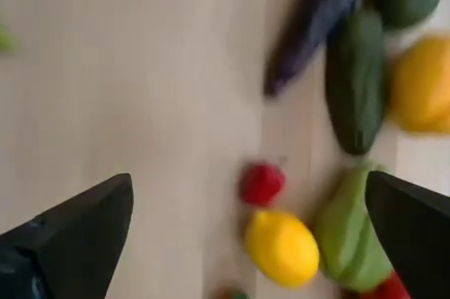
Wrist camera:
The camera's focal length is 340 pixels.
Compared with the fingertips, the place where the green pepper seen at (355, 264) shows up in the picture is lower.
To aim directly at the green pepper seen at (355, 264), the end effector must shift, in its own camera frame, down.
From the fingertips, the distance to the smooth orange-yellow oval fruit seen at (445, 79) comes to 9.1 inches.
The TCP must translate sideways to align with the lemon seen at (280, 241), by 1.6 inches to the right.
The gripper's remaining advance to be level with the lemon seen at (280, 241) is 4.3 inches.
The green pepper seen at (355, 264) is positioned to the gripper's right.
